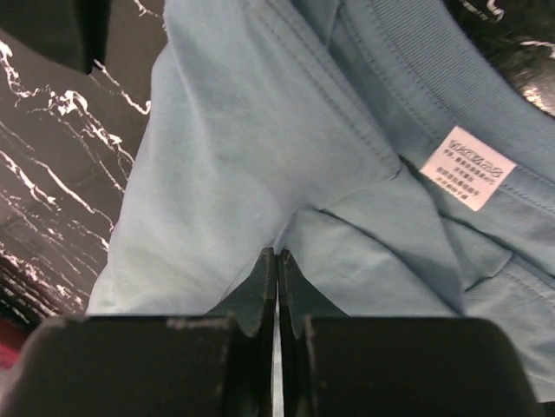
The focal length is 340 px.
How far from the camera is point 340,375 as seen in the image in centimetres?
3.1

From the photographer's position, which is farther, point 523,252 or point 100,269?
point 100,269

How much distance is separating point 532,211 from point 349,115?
0.255 feet

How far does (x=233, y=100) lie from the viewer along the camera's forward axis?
145 mm

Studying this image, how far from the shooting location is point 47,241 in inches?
14.20

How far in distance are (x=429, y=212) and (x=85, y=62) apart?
0.187 metres

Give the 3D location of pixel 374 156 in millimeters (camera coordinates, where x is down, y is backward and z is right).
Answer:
(-22, -134, 37)

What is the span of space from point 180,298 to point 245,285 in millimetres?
202

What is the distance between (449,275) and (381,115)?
8.1 centimetres

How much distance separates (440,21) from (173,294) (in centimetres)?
25.9

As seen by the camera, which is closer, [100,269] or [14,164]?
[14,164]

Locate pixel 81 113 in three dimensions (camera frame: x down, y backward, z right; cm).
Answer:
(-6.2, -21.2, -12.6)

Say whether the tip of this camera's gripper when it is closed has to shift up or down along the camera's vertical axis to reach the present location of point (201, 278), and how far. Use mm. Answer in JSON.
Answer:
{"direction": "down", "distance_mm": 30}

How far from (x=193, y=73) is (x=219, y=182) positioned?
0.058 m

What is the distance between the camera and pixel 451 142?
117mm

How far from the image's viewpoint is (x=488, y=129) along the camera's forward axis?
119 millimetres

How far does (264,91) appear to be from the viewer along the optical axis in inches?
5.42

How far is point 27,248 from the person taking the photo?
397mm

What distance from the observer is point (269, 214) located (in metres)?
0.184

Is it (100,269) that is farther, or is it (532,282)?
(100,269)

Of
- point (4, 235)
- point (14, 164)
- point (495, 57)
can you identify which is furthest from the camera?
point (4, 235)

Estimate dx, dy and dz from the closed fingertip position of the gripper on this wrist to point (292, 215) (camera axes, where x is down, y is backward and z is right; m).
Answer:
(-0.018, -0.030, 0.008)

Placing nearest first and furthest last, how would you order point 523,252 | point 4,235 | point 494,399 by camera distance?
point 494,399, point 523,252, point 4,235

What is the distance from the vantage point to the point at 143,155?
0.586 ft

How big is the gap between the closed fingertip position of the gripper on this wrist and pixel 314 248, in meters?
0.037

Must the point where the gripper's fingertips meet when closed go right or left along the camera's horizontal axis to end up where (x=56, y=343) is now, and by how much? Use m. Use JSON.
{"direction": "left", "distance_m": 0.020}

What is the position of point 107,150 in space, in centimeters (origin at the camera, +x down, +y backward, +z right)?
(-4.1, -22.3, -11.4)
